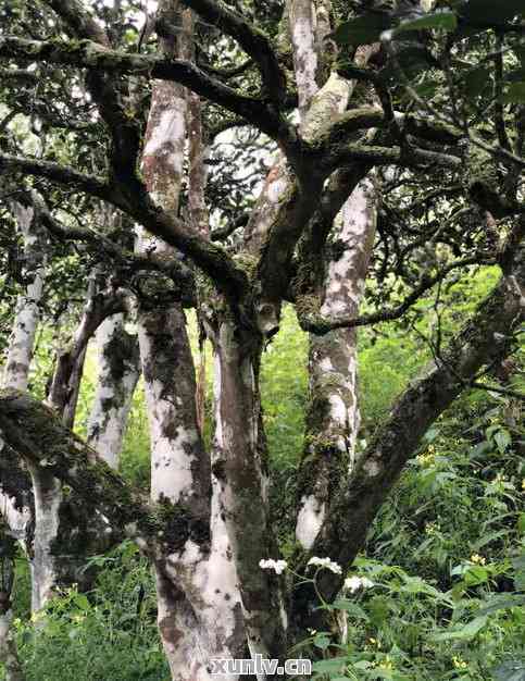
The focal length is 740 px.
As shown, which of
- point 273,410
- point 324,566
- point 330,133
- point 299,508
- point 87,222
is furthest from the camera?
point 273,410

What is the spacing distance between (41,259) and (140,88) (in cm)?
197

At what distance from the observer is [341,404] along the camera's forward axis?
3562 millimetres

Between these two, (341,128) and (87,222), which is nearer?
(341,128)

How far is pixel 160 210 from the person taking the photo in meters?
2.45

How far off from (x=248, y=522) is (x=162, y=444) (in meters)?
0.85

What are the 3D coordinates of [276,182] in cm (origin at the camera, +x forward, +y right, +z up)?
(331, 6, 71)

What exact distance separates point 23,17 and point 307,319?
120 inches

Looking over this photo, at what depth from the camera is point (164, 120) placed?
387 cm

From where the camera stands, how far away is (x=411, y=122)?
6.91 ft

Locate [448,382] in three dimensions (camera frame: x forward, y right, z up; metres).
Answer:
(2.67, 0.68, -0.15)

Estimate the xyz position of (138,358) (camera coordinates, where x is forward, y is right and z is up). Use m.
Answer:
(5.99, -1.01, -0.15)

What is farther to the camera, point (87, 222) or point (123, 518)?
point (87, 222)

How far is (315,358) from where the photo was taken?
3766 millimetres

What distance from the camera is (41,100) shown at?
5.03 metres

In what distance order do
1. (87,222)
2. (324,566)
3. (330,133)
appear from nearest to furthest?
1. (330,133)
2. (324,566)
3. (87,222)

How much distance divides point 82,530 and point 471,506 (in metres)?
2.67

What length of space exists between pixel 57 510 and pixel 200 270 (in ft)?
9.46

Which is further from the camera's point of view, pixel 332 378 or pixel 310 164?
pixel 332 378

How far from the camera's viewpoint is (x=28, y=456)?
366 centimetres

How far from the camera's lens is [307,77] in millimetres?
3557

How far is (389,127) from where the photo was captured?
70.4 inches

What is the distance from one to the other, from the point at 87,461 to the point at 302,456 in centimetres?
99
